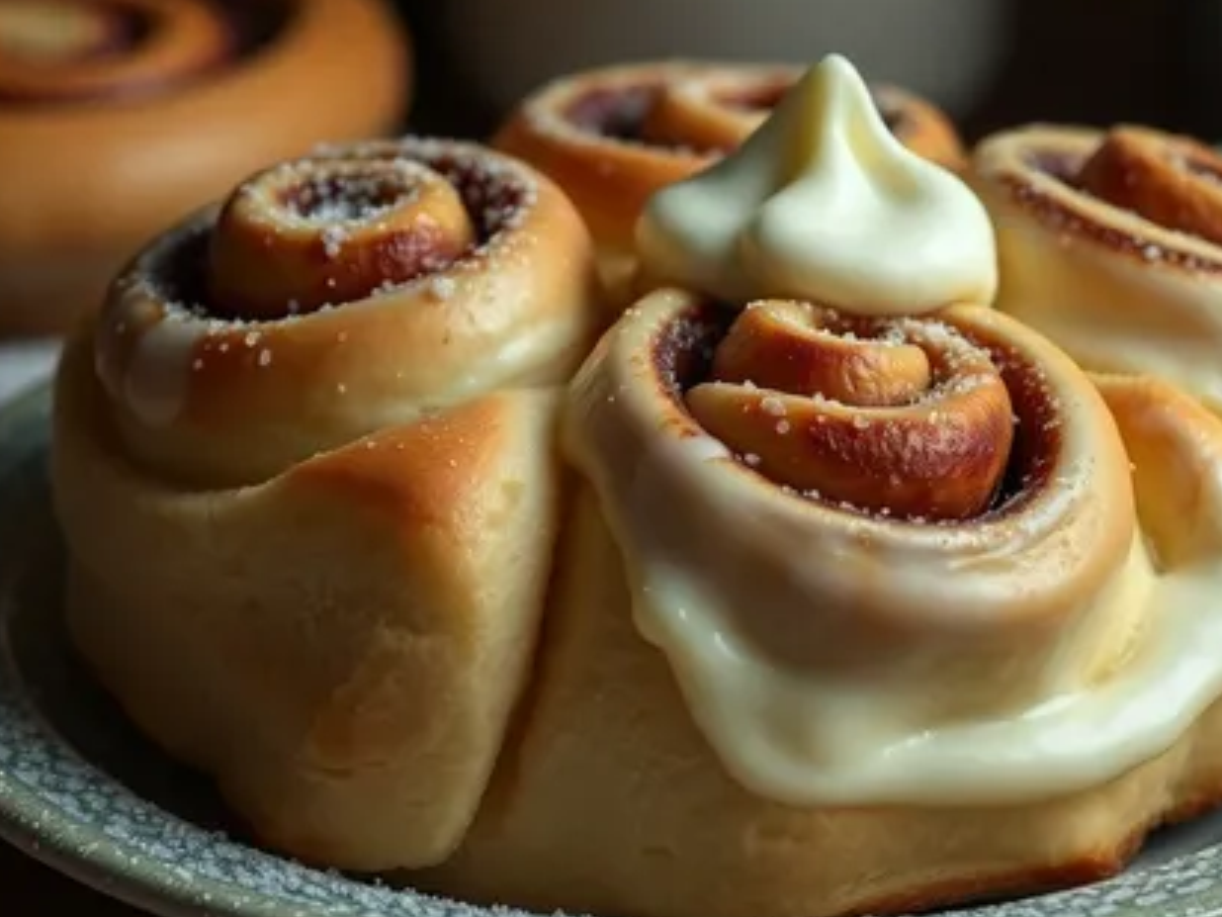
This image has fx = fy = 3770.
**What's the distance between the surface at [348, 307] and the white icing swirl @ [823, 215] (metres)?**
0.063

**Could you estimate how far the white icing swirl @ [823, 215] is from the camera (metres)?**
0.492

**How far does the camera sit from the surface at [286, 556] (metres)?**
0.474

